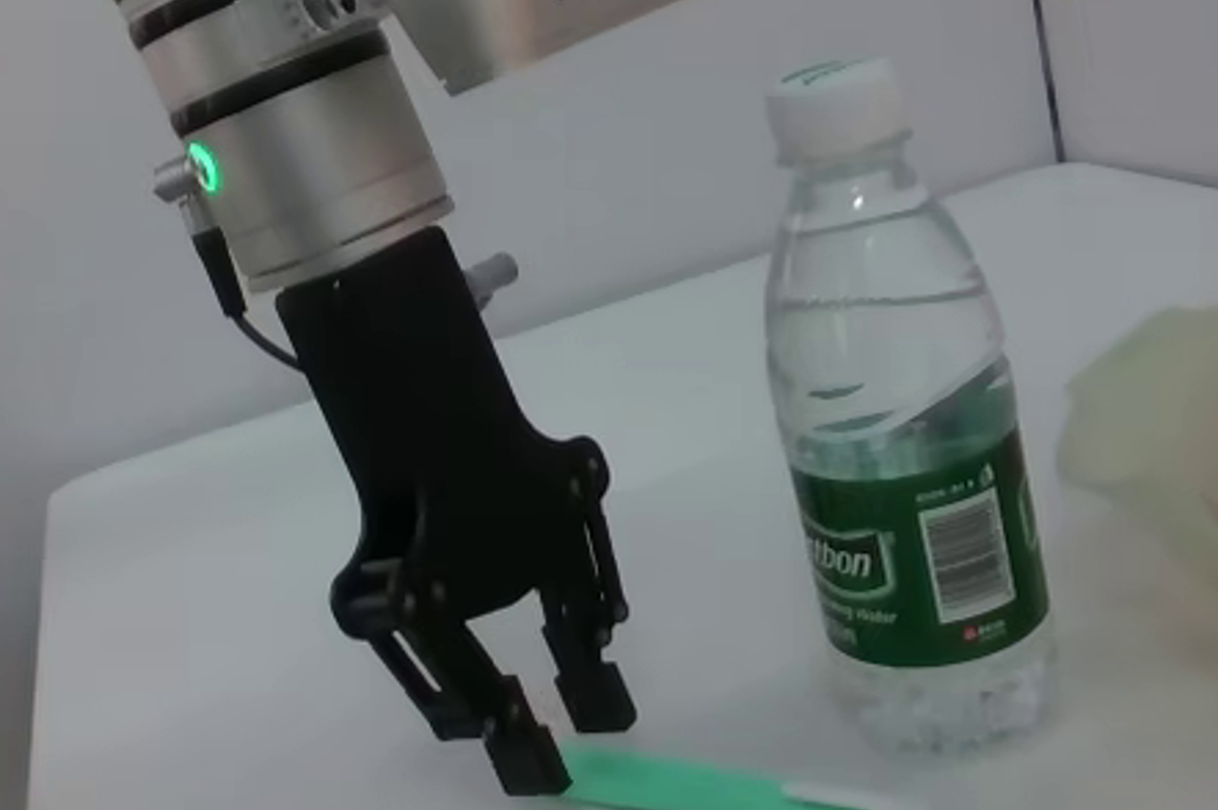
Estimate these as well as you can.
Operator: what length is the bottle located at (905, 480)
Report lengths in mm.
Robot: 178 millimetres
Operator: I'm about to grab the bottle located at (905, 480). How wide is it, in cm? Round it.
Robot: 6 centimetres
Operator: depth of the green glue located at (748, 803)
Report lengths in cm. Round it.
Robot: 43 centimetres
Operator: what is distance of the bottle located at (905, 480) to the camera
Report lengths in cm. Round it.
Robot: 41 centimetres
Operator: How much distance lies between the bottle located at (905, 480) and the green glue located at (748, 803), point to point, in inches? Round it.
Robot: 4 inches
